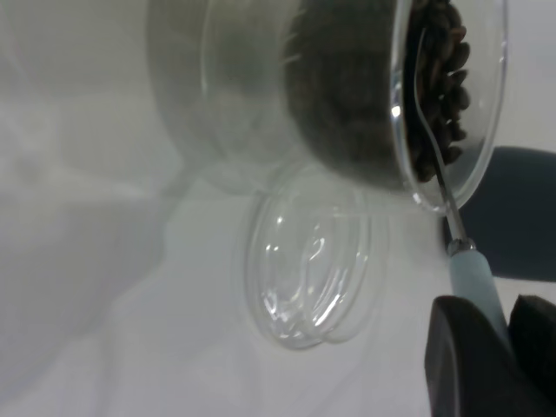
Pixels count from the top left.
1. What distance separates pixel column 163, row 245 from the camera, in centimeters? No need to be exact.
19 centimeters
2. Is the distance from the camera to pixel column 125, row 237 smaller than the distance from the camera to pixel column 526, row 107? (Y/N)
Y
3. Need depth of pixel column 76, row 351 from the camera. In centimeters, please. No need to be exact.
17 centimeters
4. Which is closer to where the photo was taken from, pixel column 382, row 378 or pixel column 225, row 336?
Pixel column 225, row 336
